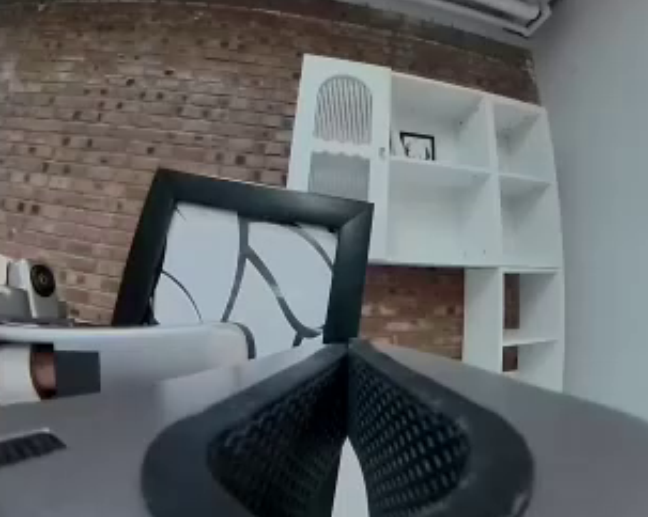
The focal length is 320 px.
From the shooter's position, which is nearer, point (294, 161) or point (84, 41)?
point (294, 161)

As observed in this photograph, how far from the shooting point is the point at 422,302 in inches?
49.16

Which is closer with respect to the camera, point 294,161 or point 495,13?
point 294,161

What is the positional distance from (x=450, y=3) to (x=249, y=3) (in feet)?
3.280

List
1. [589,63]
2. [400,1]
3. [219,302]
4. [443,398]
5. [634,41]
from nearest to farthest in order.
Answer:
[443,398] < [219,302] < [634,41] < [589,63] < [400,1]

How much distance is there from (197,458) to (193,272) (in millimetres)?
103

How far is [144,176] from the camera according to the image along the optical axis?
44.93 inches

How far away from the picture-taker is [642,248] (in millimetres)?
906

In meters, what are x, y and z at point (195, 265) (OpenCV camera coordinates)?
(-0.058, 0.005, 0.146)

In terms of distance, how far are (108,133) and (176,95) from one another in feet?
1.061

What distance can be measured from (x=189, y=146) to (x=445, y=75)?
1.228 m

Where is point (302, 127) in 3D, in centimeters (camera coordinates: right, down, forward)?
(-6.8, -38.6, 90.3)

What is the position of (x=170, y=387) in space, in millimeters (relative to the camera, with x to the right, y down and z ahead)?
(-39, 34, 80)

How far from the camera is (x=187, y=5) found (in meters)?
1.180

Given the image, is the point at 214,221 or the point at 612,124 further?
the point at 612,124

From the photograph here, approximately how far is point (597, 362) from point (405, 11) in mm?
1897

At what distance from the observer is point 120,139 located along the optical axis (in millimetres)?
1130

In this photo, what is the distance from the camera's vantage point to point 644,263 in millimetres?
899

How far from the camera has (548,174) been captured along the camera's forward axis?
104.2 centimetres

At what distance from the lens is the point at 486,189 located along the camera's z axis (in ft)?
3.367

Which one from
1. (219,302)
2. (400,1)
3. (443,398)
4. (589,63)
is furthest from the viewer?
(400,1)

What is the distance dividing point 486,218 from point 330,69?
2.420ft

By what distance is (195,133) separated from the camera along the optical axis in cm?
117.1
